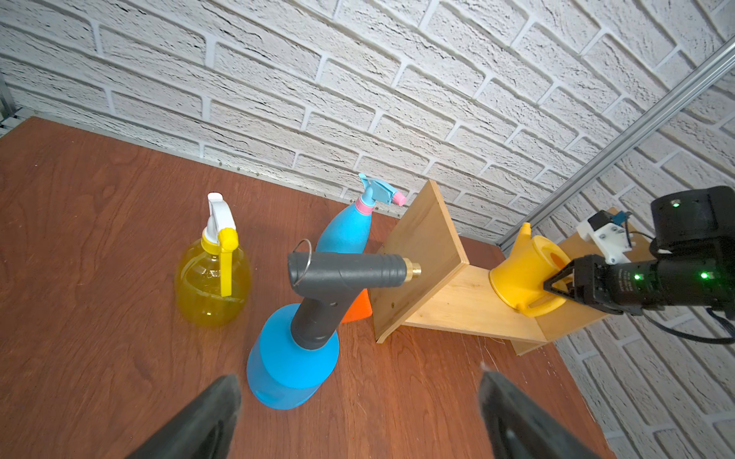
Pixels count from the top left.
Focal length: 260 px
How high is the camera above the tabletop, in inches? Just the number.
15
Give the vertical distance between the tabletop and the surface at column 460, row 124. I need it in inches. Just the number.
10
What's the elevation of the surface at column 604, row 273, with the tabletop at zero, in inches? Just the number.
10
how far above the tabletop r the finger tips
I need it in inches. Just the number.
12
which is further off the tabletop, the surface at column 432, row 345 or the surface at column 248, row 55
surface at column 248, row 55
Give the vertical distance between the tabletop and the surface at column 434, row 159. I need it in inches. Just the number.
6
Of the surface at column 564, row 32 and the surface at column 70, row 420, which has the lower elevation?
surface at column 70, row 420
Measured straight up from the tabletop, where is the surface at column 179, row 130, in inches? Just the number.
1
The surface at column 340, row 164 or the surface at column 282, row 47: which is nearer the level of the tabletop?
surface at column 340, row 164
